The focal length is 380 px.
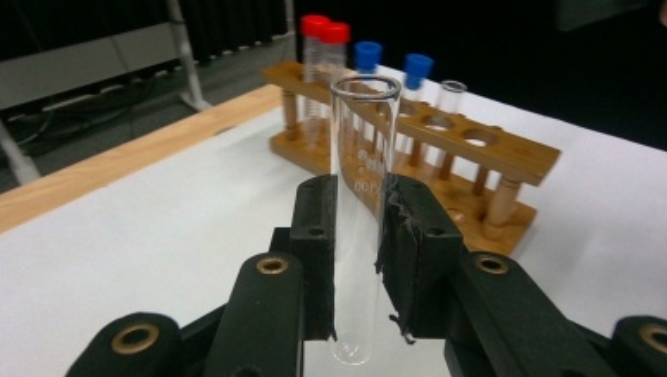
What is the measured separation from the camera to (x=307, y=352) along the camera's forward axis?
0.219 metres

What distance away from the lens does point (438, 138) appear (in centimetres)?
24.5

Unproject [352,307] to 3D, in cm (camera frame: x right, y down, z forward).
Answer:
(0.5, 3.1, 9.7)

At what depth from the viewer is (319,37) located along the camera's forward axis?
0.927ft

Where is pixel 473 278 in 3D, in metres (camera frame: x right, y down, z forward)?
(0.025, 0.016, 0.068)

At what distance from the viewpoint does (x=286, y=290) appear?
64 mm

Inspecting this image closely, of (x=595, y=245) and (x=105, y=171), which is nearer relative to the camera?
(x=595, y=245)

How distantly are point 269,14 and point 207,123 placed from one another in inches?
87.21

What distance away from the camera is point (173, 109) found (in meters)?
1.804

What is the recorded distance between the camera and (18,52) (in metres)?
1.440

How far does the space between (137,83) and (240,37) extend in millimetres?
689

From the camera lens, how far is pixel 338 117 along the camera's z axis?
0.238 feet

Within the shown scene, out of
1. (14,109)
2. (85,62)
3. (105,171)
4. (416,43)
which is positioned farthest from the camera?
(14,109)

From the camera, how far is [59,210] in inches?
12.41

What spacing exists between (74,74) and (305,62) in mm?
1510

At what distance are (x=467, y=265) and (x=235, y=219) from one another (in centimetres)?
25.8
